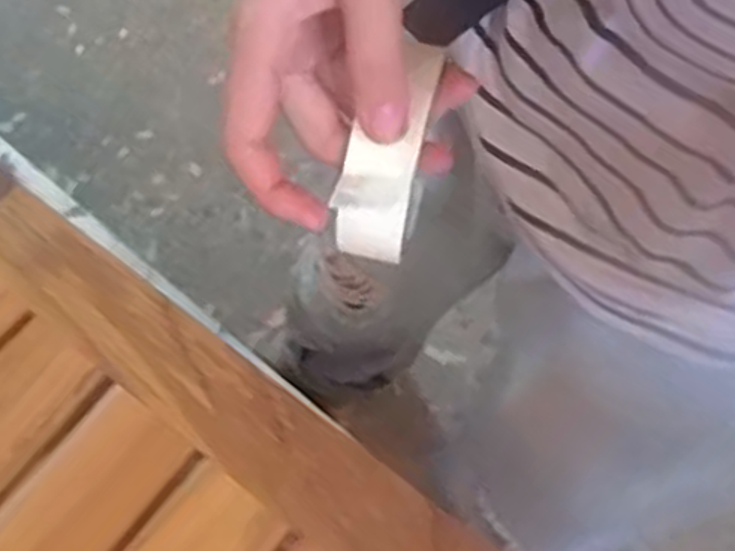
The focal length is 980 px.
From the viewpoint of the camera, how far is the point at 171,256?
4.593 feet

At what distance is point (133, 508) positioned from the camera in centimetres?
40.2

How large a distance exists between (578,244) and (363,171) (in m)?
0.142

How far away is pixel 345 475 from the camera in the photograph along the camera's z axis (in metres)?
0.415

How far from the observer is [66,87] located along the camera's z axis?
5.074ft

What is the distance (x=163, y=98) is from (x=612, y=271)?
48.88 inches

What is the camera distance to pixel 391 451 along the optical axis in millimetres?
1308

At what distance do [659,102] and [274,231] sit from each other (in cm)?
110.8

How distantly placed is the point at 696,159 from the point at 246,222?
110.5cm

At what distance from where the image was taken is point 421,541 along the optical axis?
0.404 m

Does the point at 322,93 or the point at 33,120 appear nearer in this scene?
the point at 322,93

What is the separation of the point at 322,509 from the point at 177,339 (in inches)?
3.89

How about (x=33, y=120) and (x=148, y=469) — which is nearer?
(x=148, y=469)

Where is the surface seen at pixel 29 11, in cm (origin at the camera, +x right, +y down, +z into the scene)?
(-56.8, -44.7, 157.8)

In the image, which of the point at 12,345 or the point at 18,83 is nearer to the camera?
the point at 12,345

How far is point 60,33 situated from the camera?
1584mm

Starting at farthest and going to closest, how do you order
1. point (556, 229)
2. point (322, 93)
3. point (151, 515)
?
point (556, 229), point (151, 515), point (322, 93)

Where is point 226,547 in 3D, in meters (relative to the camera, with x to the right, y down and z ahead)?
(-0.057, 0.110, 0.398)

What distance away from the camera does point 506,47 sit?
1.350ft

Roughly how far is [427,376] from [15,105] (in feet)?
2.547

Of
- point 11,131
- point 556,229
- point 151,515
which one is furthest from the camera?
point 11,131

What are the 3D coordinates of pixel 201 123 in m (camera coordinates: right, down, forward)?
(-0.266, -0.244, 1.549)

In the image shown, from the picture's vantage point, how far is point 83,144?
150.8cm
